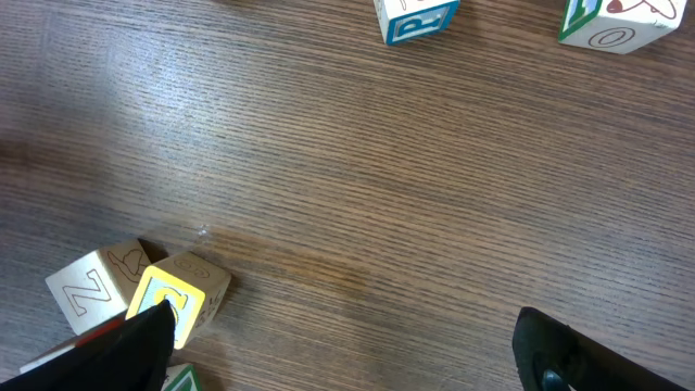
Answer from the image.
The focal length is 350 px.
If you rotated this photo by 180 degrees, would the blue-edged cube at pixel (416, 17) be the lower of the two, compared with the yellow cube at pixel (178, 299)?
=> yes
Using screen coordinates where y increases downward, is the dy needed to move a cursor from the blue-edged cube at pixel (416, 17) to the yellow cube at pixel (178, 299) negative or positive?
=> positive
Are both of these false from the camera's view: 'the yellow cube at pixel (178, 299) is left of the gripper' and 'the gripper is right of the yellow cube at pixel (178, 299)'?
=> no
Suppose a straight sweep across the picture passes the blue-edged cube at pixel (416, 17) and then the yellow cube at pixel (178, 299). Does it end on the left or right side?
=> left
